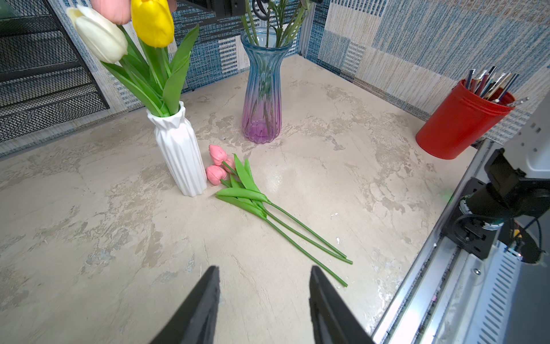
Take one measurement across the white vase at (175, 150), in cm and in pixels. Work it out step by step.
Physical span ≈ 5.6 cm
Edge pixels: (163, 155), (197, 143)
Apparent span = sqrt((197 - 163)^2 + (155 - 143)^2) = 36 px
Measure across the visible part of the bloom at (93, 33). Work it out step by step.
Physical span ≈ 2.7 cm
Edge pixels: (84, 41), (109, 21)
Apparent span = sqrt((109 - 84)^2 + (41 - 21)^2) = 32 px
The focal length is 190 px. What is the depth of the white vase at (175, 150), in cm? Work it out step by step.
Depth = focal length * physical span / apparent span = 190 * 5.6 / 36 = 29.6 cm
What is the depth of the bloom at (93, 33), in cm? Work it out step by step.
Depth = focal length * physical span / apparent span = 190 * 2.7 / 32 = 16.0 cm
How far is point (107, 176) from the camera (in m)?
0.422
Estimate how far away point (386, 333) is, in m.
0.282
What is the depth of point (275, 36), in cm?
39.2
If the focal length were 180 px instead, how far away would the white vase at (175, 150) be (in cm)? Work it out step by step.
Depth = focal length * physical span / apparent span = 180 * 5.6 / 36 = 28.0 cm
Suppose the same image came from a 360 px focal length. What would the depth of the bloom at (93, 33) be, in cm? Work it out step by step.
Depth = focal length * physical span / apparent span = 360 * 2.7 / 32 = 30.4 cm
